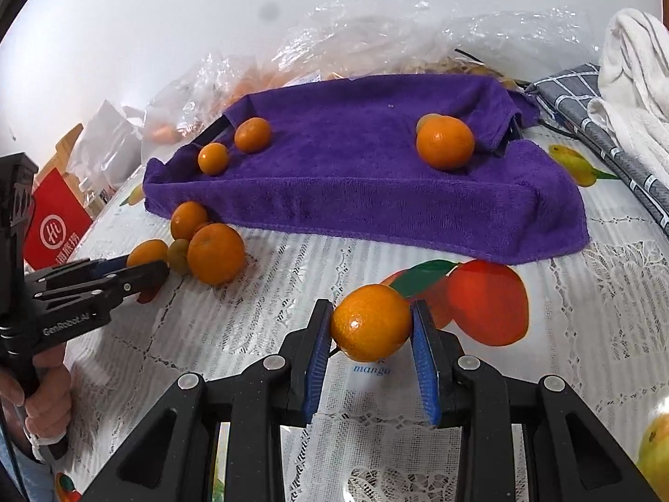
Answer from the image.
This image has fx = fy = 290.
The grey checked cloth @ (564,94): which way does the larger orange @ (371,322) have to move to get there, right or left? Right
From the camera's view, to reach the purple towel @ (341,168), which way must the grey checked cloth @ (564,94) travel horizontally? Left
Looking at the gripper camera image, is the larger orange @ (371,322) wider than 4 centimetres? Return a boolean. False
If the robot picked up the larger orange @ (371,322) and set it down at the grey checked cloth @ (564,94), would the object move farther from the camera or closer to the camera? Farther
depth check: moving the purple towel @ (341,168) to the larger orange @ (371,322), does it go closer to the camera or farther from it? Closer
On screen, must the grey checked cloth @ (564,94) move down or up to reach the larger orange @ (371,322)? Down
